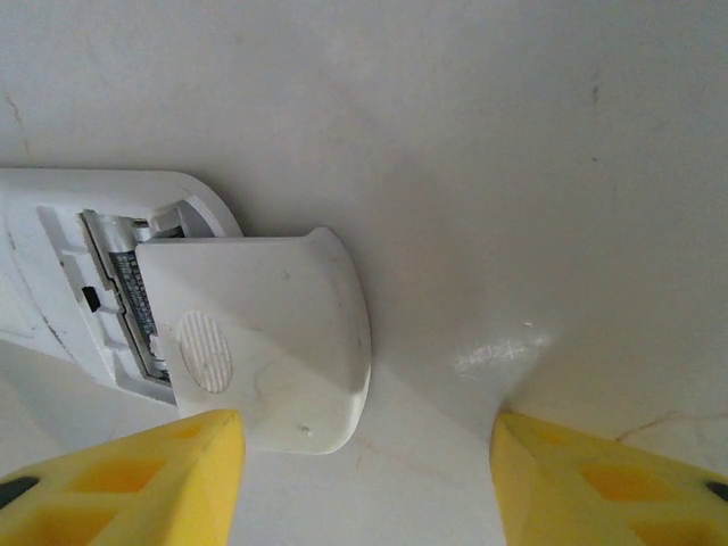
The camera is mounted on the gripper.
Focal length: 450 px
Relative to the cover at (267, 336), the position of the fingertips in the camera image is lower.
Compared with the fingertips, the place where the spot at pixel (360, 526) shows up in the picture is lower.
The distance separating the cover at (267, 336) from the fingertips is 1.2 in.
